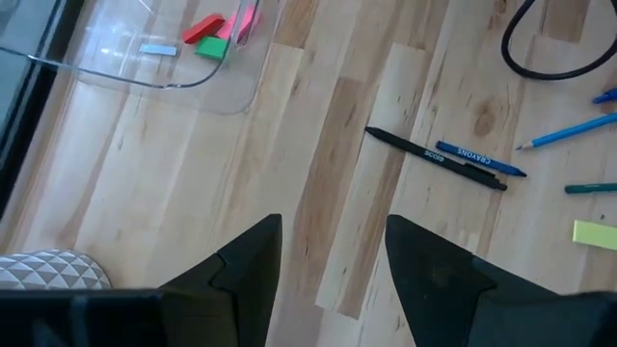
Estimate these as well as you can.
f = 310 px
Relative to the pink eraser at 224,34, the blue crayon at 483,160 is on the right in the image.
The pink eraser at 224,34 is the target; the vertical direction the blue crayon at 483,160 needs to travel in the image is up.
